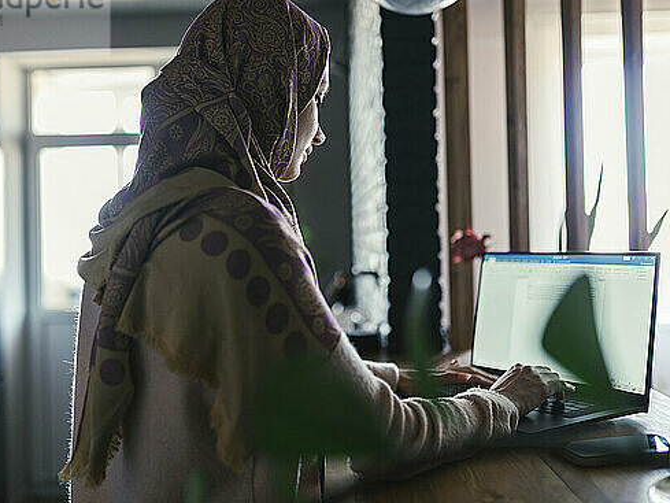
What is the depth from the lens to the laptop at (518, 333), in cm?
145.0
